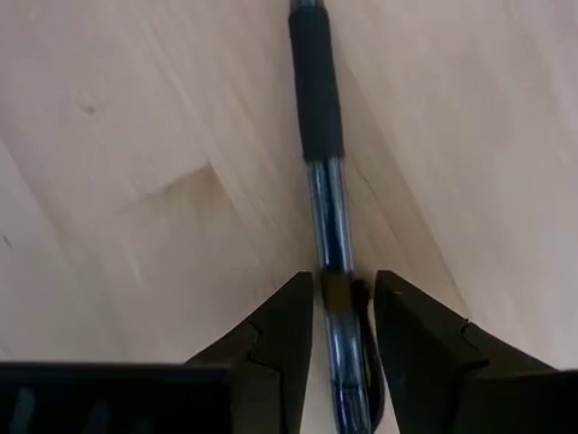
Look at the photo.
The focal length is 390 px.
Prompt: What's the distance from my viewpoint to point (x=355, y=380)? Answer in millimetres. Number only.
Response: 96

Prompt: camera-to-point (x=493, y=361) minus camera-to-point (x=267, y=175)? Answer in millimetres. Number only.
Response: -48

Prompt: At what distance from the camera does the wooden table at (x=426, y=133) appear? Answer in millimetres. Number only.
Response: 104

